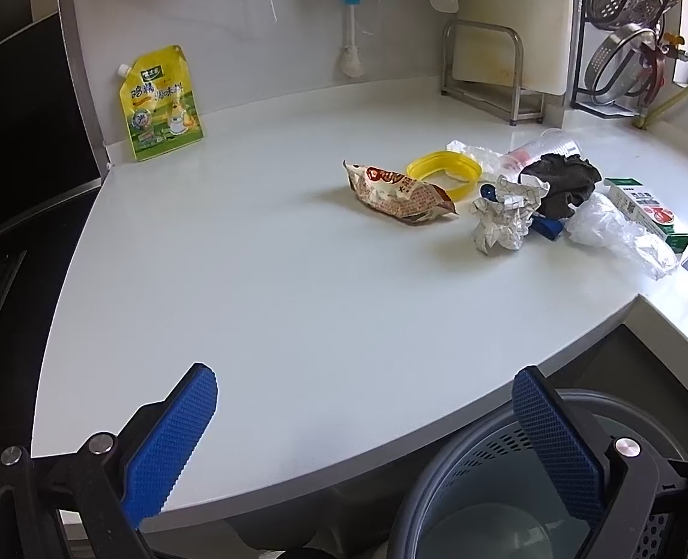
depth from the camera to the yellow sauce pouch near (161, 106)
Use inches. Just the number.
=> 20
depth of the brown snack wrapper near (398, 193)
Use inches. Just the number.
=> 14
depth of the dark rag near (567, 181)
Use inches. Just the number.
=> 11
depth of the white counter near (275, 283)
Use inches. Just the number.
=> 11
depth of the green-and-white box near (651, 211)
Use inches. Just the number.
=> 11
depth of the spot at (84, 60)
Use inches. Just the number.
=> 16
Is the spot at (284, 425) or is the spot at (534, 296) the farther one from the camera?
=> spot at (534, 296)
